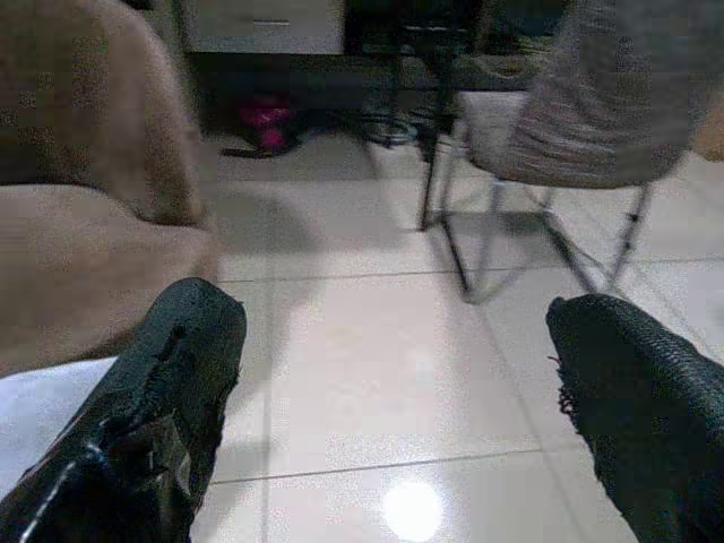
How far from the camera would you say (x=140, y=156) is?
2.408 ft

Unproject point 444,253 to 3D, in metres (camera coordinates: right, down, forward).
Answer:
(0.238, -0.039, 1.324)

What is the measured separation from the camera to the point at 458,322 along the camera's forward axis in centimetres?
112.1

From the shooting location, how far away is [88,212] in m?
0.81

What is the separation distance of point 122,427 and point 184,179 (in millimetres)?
773

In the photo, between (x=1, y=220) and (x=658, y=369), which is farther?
(x=1, y=220)

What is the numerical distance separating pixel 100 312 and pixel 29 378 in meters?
0.12

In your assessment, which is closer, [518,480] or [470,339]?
[518,480]

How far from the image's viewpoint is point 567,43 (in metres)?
0.73

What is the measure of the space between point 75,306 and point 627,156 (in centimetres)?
99.4

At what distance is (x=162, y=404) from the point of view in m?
0.06

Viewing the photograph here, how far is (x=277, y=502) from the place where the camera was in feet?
2.61

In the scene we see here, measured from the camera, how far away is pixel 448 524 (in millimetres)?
777

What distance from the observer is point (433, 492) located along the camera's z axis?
0.81m

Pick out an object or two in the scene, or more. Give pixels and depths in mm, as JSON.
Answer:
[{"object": "pillow", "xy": [41, 414], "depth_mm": 538}]

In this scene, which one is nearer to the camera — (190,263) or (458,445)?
(190,263)

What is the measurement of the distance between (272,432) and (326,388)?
14.3cm

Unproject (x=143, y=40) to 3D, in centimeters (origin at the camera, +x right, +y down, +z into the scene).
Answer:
(-36.0, -37.5, 75.0)
